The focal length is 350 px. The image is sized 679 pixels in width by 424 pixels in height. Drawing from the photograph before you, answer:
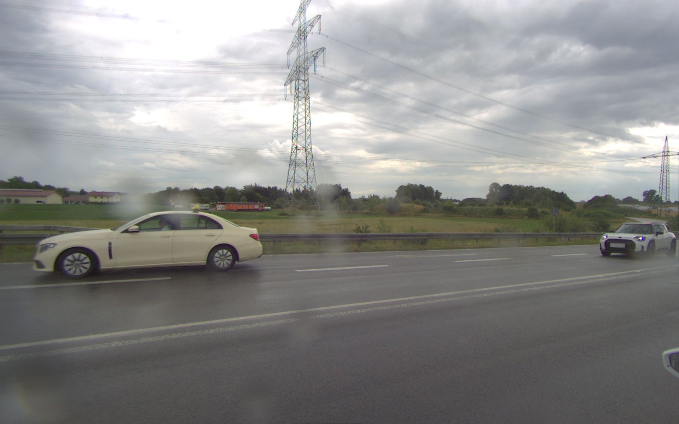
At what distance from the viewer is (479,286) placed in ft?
24.3

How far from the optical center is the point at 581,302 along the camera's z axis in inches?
240

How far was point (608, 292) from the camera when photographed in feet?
23.0

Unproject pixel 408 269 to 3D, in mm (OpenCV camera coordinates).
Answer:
(1766, 1402, 9249)

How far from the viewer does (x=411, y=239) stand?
1739 cm

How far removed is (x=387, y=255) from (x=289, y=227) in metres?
4.24

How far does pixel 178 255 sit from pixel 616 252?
18.0 m

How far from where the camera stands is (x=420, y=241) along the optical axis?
17278 mm

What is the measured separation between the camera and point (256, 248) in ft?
30.0

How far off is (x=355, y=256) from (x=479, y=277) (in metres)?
4.35

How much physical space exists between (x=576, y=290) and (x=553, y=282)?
0.72m

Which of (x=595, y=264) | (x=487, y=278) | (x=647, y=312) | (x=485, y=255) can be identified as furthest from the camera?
(x=485, y=255)

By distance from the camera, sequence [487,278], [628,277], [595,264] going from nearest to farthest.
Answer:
[487,278] → [628,277] → [595,264]

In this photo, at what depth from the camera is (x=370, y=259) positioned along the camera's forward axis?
36.1ft

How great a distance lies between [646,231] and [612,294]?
1179 cm

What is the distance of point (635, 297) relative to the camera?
21.7 feet

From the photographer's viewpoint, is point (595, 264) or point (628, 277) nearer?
point (628, 277)

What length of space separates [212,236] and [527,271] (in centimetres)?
834

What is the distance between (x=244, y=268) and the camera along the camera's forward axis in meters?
8.91

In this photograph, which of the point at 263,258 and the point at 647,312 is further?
the point at 263,258

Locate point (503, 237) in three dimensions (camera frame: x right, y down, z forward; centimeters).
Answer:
(982, 135, 2125)

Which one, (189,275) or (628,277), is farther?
(628,277)

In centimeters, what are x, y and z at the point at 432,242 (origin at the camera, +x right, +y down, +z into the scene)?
(463, 138, 1780)
